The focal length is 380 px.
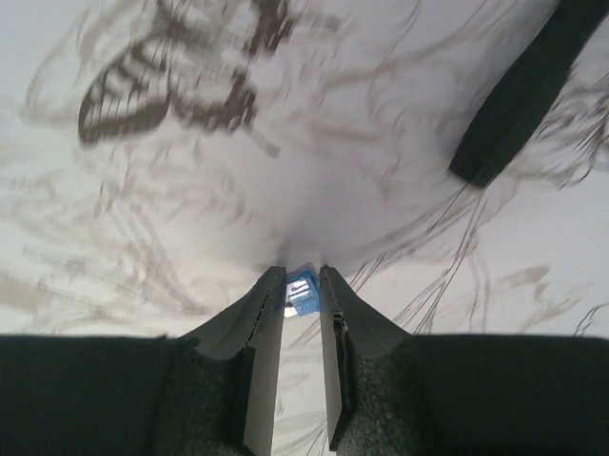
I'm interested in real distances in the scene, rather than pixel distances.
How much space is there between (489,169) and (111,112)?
0.418ft

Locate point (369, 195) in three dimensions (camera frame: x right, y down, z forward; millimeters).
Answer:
(24, -13, 142)

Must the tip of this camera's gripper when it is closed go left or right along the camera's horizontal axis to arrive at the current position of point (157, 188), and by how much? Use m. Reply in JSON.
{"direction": "left", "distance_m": 0.049}

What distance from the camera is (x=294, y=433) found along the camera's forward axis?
0.19 metres

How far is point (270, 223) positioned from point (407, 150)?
0.189 ft

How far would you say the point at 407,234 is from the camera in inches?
5.89

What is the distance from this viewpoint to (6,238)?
13.8 cm

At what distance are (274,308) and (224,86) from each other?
0.07 meters

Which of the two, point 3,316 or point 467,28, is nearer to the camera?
point 467,28

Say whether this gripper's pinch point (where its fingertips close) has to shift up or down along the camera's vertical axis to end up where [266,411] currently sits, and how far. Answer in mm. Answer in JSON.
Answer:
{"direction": "down", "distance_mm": 29}

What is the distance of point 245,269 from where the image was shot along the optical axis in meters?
0.15

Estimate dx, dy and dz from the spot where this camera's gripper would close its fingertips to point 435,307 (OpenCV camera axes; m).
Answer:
(0.062, 0.016, 0.016)

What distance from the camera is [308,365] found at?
173 mm

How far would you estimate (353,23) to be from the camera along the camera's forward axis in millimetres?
118

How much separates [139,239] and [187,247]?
0.02 meters

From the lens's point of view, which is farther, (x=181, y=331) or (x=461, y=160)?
(x=181, y=331)

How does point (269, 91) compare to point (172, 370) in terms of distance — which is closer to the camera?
point (172, 370)

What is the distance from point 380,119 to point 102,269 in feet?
0.39

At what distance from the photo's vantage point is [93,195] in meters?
0.13

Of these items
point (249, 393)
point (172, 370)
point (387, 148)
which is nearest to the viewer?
point (172, 370)

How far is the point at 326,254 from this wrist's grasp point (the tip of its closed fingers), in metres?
0.02

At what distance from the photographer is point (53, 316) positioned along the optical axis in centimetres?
15.3

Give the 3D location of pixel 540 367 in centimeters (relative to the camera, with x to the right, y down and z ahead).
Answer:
(2.1, 1.2, 3.3)

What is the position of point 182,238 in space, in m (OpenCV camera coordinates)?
(-0.048, 0.003, 0.143)

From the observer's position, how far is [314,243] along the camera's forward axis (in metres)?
0.15

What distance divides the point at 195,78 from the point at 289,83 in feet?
0.10

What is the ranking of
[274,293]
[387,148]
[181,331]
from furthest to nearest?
[181,331]
[387,148]
[274,293]
